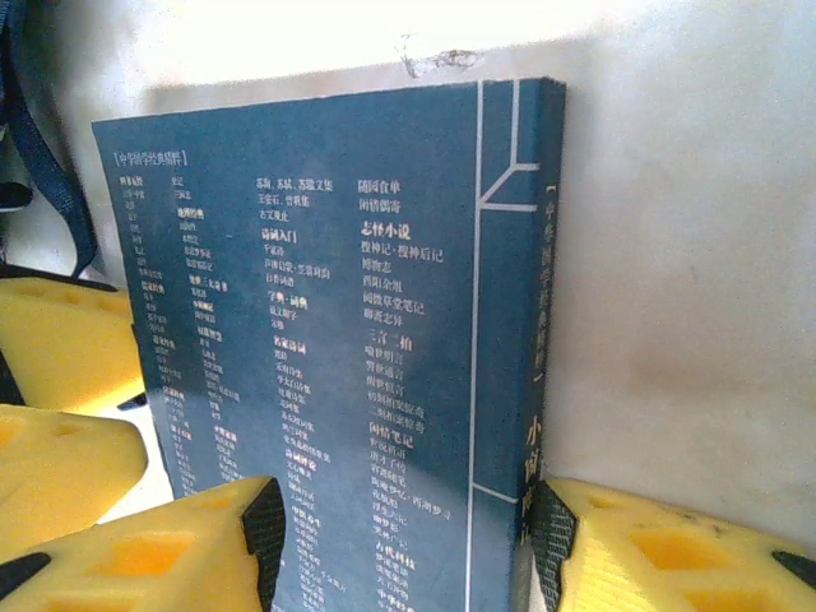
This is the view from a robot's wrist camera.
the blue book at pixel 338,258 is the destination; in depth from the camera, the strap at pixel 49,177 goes closer
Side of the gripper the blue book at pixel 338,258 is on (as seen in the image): left
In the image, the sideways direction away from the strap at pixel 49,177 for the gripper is right.
